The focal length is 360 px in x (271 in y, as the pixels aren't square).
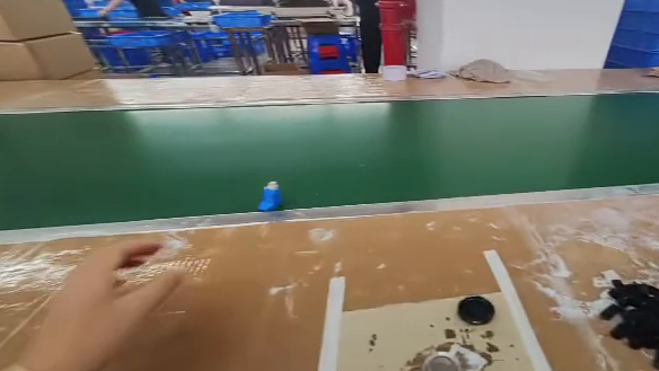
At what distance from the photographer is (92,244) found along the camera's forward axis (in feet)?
1.88

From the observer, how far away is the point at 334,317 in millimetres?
381

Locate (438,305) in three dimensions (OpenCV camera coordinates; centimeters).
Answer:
(10.8, 15.8, 35.9)

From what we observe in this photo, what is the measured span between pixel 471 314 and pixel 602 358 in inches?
4.72

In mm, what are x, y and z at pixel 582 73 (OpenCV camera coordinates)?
(953, -565, 1140)

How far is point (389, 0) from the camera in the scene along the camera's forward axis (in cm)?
166.8

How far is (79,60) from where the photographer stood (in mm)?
2101

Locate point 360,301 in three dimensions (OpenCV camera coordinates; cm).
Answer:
(3.5, 15.5, 38.9)

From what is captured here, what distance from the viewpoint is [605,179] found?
1.42m

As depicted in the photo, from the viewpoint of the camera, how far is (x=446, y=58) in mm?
1225

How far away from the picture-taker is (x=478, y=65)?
114.3 cm

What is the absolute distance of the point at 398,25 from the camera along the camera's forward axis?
171.9 cm

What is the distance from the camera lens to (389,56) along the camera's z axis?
6.126 ft
